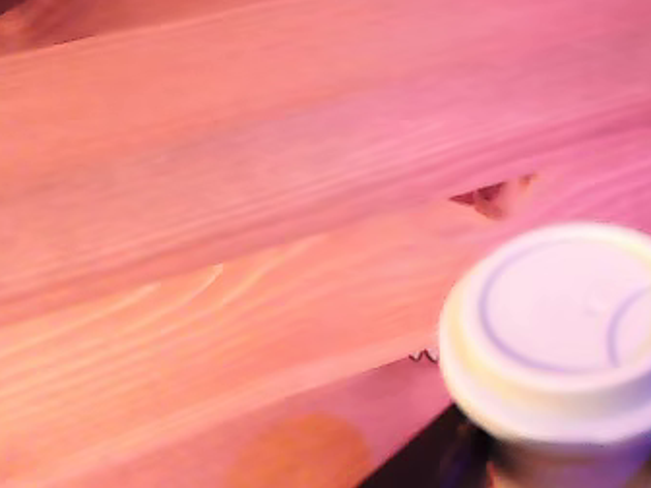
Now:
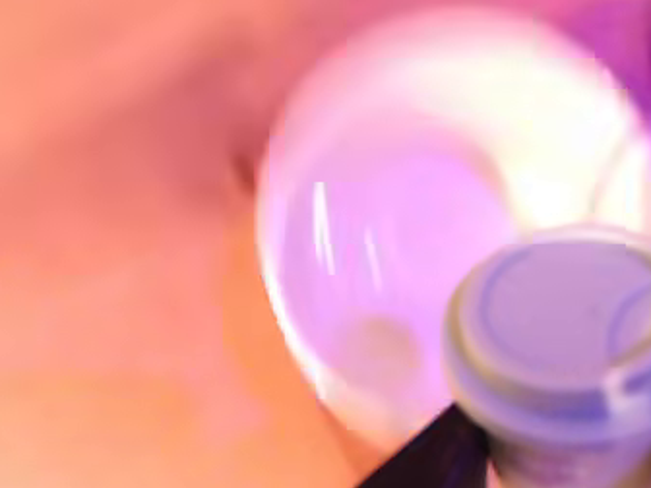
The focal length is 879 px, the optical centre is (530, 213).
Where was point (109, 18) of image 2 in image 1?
[309, 329]
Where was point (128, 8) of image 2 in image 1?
[328, 322]
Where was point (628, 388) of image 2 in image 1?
moved
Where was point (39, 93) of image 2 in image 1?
[230, 394]
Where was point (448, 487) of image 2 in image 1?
on the gripper
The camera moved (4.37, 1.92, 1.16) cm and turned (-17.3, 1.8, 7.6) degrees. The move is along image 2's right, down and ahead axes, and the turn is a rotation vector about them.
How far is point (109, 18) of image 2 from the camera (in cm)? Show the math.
Match in image 1: (309, 329)
Lens distortion: small
With the camera's turn undone = (309, 329) rotated by (17.3, -1.8, -7.6) degrees = (279, 93)
Disparity in x = 279 − 109 = 170 px
Pixels from centre = 279 − 530 = -251 px
Depth = (focal length × move right − pixels from centre × move ahead) / disparity = (879 × 4.37 − (-251) × 1.16) / 170 = (3841.23 − (-291.16)) / 170 = 4132.39 / 170 = 24.3 cm
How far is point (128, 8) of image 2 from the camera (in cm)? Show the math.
Match in image 1: (328, 322)
Lens distortion: small
With the camera's turn undone = (328, 322) rotated by (17.3, -1.8, -7.6) degrees = (296, 83)
Disparity in x = 296 − 128 = 168 px
Pixels from centre = 296 − 530 = -234 px
Depth = (focal length × move right − pixels from centre × move ahead) / disparity = (879 × 4.37 − (-234) × 1.16) / 168 = (3841.23 − (-271.44)) / 168 = 4112.67 / 168 = 24.5 cm
